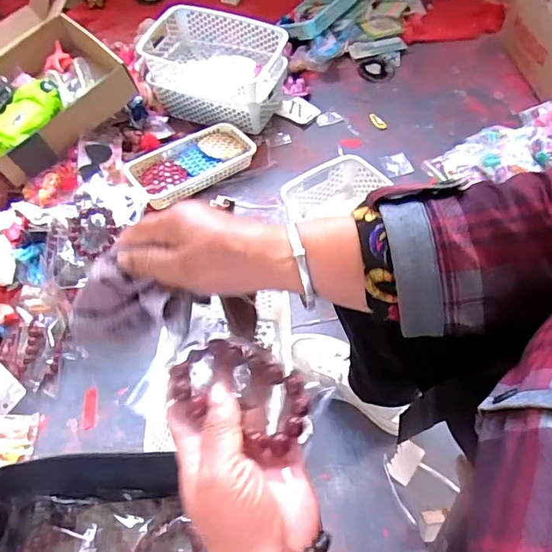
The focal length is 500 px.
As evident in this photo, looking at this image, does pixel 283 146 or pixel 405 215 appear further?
pixel 283 146

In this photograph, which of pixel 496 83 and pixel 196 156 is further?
pixel 496 83

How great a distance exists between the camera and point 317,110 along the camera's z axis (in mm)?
1222

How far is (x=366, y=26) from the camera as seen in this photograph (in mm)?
1401

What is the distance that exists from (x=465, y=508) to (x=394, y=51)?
1279 millimetres

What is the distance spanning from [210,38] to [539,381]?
1186 mm

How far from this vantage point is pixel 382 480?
2.438 feet

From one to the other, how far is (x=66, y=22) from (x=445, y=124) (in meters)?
0.919

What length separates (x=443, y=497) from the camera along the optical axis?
722 millimetres

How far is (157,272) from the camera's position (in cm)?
34.2

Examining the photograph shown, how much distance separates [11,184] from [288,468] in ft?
3.110

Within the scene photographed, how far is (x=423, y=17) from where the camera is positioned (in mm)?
1442

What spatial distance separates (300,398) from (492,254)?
0.156 m

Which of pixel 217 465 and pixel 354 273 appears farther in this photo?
pixel 354 273

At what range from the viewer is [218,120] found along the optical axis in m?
1.171

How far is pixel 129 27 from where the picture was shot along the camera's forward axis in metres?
1.505

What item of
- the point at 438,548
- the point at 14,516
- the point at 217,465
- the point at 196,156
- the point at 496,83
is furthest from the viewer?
the point at 496,83

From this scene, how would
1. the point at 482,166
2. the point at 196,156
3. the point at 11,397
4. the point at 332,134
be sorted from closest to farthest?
1. the point at 11,397
2. the point at 482,166
3. the point at 196,156
4. the point at 332,134

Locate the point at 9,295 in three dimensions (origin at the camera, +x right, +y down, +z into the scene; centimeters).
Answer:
(-48.9, 3.6, 91.7)

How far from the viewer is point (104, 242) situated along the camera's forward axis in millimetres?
809

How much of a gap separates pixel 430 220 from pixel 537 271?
73 mm

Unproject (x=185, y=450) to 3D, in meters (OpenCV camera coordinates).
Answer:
(-0.055, 0.107, 0.307)

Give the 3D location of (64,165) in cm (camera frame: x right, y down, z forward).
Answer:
(-42.8, -22.4, 101.1)
